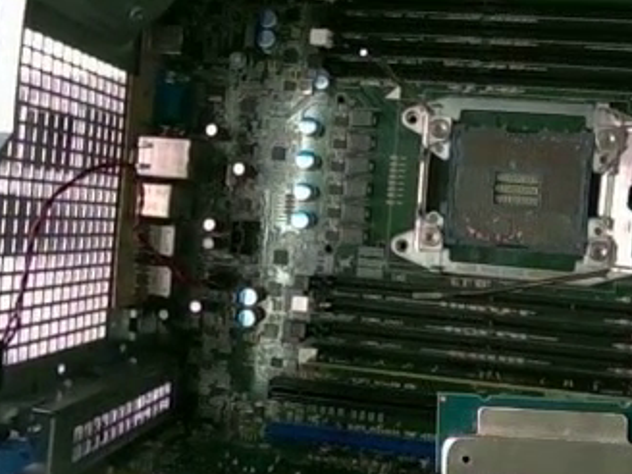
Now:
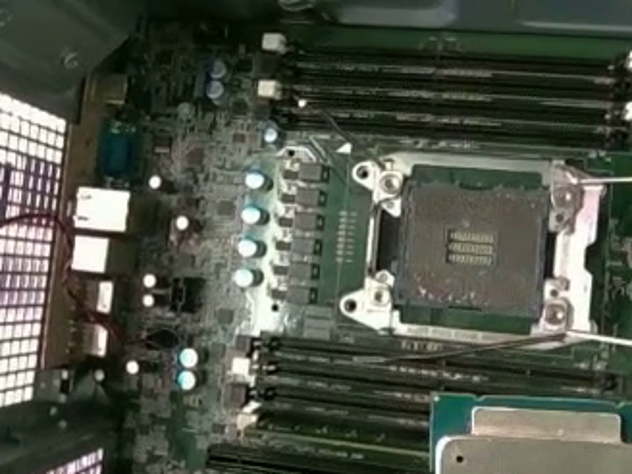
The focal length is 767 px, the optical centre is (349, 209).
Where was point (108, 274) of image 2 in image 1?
[170, 219]
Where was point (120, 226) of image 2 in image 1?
[181, 173]
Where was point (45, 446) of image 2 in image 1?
[121, 379]
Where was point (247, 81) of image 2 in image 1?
[297, 30]
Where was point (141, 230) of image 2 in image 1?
[198, 176]
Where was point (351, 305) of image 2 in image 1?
[402, 245]
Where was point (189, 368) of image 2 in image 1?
[249, 307]
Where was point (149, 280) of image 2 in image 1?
[209, 224]
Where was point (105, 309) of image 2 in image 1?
[167, 252]
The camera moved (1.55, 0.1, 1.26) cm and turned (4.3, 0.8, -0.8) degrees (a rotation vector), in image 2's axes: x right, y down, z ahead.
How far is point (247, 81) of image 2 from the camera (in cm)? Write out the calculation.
Match in image 1: (297, 30)
Lens distortion: small
Without the rotation = (297, 30) rotated by (-4.3, -0.8, 0.8) degrees = (289, 89)
Disparity in x = 289 - 247 = 42 px
Pixels from centre = 289 - 349 = -60 px
Depth = (focal length · move right - pixels from centre · move ahead) / disparity = (767 · 1.55 - (-60) · 1.26) / 42 = (1188.85 - (-75.6)) / 42 = 1264.45 / 42 = 30.1 cm
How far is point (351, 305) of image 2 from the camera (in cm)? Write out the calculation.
Match in image 1: (402, 245)
Lens distortion: small
Without the rotation = (402, 245) rotated by (-4.3, -0.8, 0.8) degrees = (391, 304)
Disparity in x = 391 - 351 = 40 px
Pixels from centre = 391 - 349 = 42 px
Depth = (focal length · move right - pixels from centre · move ahead) / disparity = (767 · 1.55 - 42 · 1.26) / 40 = (1188.85 - 52.92) / 40 = 1135.93 / 40 = 28.4 cm
